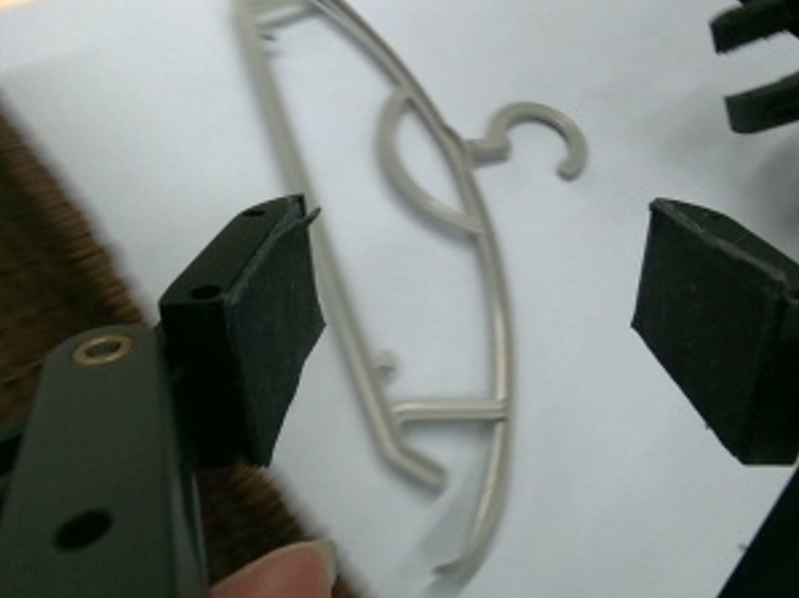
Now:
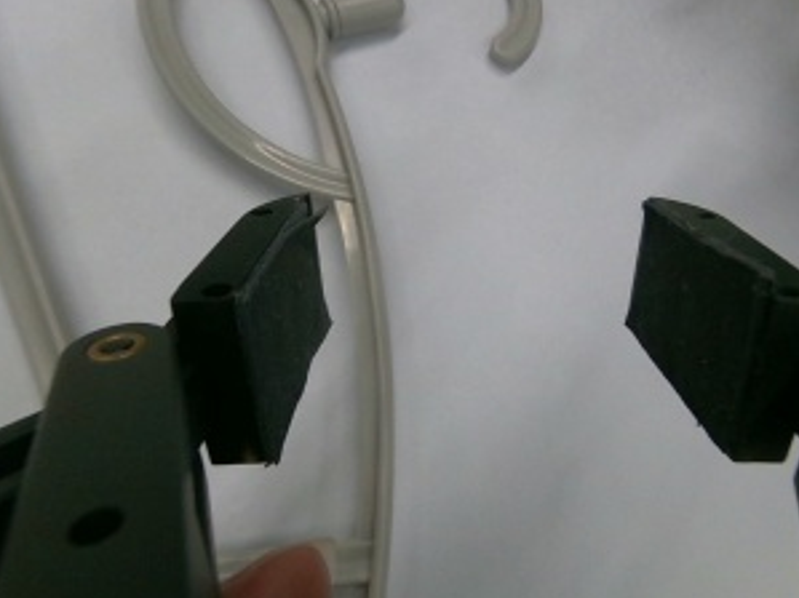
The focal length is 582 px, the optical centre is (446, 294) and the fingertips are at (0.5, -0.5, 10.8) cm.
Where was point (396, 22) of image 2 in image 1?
[506, 154]
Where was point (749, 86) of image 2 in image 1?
[716, 193]
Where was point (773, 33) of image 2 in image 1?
[730, 164]
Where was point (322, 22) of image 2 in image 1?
[467, 150]
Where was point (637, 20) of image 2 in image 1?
[644, 155]
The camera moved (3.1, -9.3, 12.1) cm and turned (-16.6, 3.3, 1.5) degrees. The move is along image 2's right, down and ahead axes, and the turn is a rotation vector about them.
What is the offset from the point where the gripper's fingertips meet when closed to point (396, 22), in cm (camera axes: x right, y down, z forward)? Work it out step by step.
Same point in image 1: (506, 154)
Lens distortion: small
With the camera's turn undone = (506, 154) rotated by (16.6, -3.3, -1.5) degrees = (471, -44)
Shift in x = 471 - 396 = 75 px
Pixels from centre = 471 - 446 = 25 px
Depth = (focal length × move right - pixels from centre × move ahead) / shift = (582 × 3.1 - 25 × 12.1) / 75 = (1804.2 - 302.5) / 75 = 1501.7 / 75 = 20.0 cm
Right of the camera = (x - centre x) × depth / focal length = (396 - 446) × 20.0 / 582 = -1.7 cm
Down from the camera = (y - centre y) × depth / focal length = (22 - 294) × 20.0 / 582 = -9.3 cm
From the fingertips = (right, down, depth) - fingertips = (-1.7, -9.3, 20.0) - (0.5, -0.5, 10.8) = (-2.2, -8.8, 9.2) cm
Between the fingers? no
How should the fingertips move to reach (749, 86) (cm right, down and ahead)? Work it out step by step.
Same point in image 1: (716, 193)
Lens distortion: small
With the camera's turn undone = (716, 193) rotated by (16.6, -3.3, -1.5) degrees = (696, 2)
Shift in y = 2 - 86 = -84 px
Pixels from centre = 2 - 294 = -292 px
Depth = (focal length × move down - pixels from centre × move ahead) / shift = (582 × (-9.3) - (-292) × 12.1) / (-84) = (-5412.6 - (-3533.2)) / (-84) = -1879.4 / (-84) = 22.4 cm
Right of the camera ≈ 11.8 cm
Down from the camera ≈ -8.1 cm
From the fingertips = (right, down, depth) - fingertips = (11.8, -8.1, 22.4) - (0.5, -0.5, 10.8) = (11.3, -7.6, 11.6) cm
Between the fingers? no
